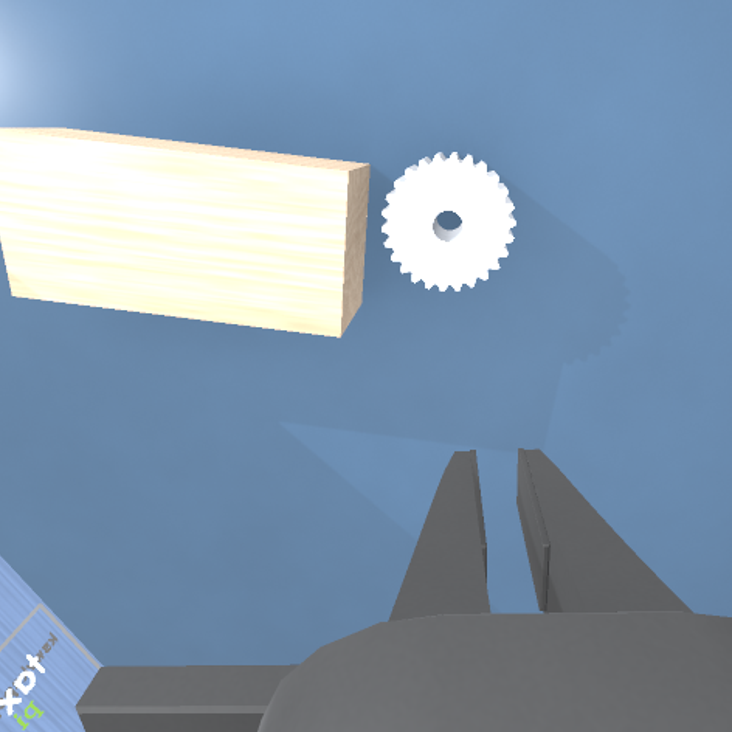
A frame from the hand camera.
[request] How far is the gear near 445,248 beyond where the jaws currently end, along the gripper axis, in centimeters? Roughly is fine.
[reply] 8 centimeters
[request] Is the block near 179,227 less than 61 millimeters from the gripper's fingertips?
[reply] No
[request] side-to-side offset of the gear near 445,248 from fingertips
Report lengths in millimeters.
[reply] 11 millimeters to the left
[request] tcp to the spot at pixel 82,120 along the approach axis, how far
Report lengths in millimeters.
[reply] 103 millimeters
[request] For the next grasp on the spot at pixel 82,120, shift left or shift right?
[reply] Left
